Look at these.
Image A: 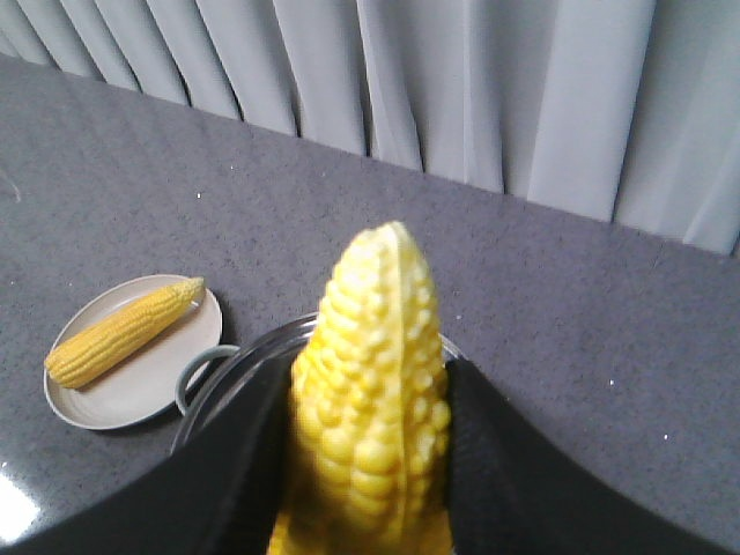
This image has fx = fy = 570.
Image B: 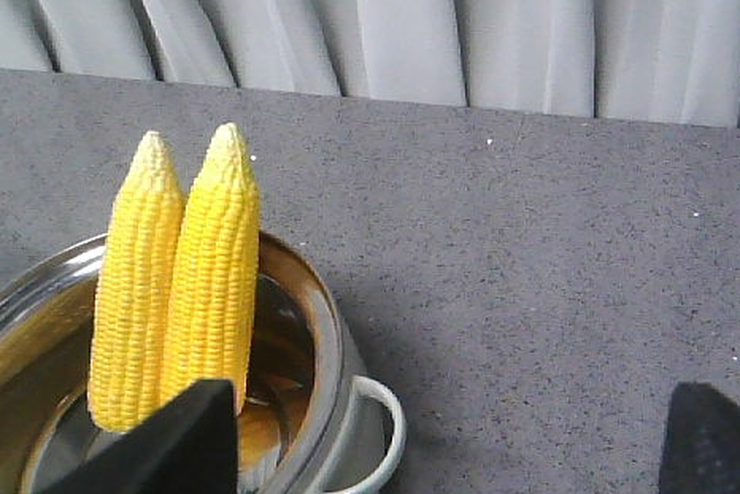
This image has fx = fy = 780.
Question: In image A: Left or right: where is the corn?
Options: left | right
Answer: left

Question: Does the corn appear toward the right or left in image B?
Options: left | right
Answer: left

